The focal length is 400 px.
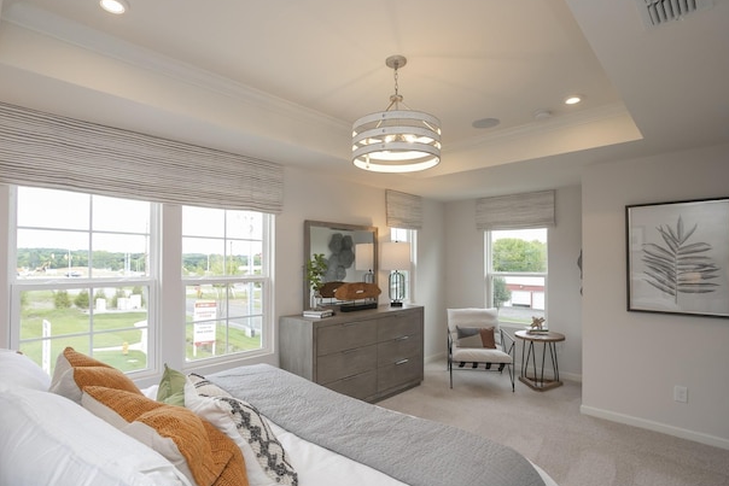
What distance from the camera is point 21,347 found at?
2467mm

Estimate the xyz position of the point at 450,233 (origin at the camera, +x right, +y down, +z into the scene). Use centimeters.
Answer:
(128, -14, 599)

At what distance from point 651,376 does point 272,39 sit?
12.8ft

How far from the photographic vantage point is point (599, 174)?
3.72 m

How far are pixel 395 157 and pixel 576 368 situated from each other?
12.6ft

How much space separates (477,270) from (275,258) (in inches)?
122

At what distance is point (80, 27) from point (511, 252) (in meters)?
4.98

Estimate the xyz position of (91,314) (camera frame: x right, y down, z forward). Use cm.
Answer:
(-185, 48, 275)

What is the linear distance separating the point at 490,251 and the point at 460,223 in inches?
23.3

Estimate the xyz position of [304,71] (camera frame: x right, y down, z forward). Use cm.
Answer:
(-38, -110, 259)

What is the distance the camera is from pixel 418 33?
2145 millimetres

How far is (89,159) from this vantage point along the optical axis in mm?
2606

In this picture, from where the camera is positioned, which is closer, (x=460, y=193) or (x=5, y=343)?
(x=5, y=343)

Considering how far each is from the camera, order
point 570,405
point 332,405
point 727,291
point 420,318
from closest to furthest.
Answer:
point 332,405 → point 727,291 → point 570,405 → point 420,318

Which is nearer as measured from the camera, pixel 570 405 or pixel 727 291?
pixel 727 291

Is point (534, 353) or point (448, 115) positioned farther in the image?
point (534, 353)

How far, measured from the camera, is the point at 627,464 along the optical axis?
9.23 feet

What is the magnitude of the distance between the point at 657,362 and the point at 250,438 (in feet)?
11.5

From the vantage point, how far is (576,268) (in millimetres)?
4819

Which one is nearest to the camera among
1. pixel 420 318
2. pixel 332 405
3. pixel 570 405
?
pixel 332 405

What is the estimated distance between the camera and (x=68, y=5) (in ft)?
6.31

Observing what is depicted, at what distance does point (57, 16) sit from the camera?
2010 millimetres

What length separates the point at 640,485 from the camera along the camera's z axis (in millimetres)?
2563
